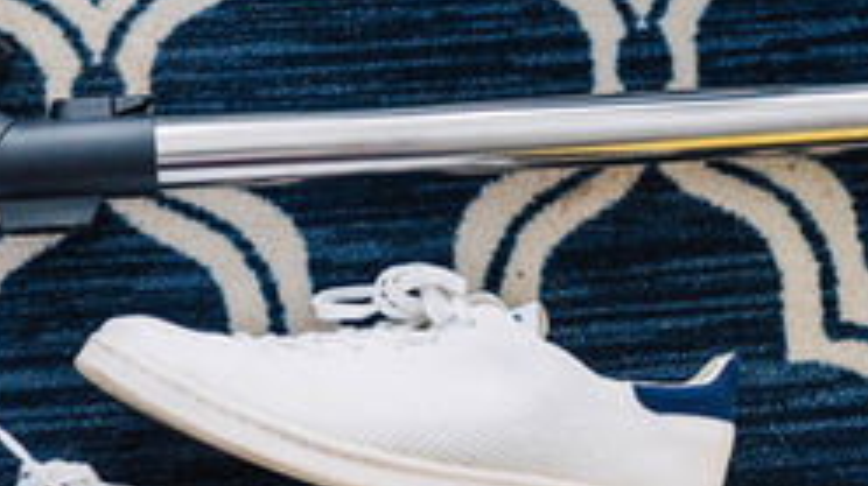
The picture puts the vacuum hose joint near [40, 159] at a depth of 37.5 inches.
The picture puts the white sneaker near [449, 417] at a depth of 37.8 inches.
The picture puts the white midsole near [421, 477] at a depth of 37.8 inches.
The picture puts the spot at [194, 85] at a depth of 40.6 inches.
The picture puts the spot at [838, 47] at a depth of 40.6 inches.
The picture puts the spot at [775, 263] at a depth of 40.5 inches.
